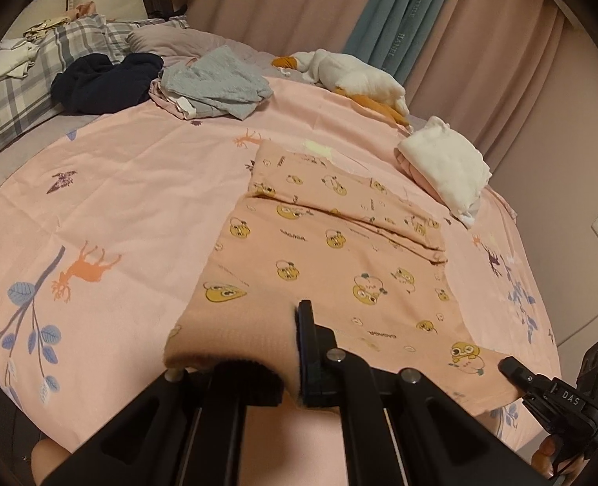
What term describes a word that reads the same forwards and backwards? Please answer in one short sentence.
Such a word is called a palindrome.
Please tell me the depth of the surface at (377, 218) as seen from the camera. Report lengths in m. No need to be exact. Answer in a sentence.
Its depth is about 0.38 m.
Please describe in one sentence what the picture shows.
The picture shows black grippers handling a peach garment with a yellow cartoon print, which is spread out on a bed with a pink patterned cover, with other clothes and soft items lying further back.
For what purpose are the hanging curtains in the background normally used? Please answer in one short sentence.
Curtains are normally used to cover a window, blocking light and providing privacy.
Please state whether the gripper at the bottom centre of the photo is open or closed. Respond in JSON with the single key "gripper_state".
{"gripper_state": "closed"}
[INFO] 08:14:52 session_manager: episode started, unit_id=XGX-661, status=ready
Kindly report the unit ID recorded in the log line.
The unit ID is XGX-661.
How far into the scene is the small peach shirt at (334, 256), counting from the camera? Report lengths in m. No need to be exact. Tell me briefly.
0.28 m or so.
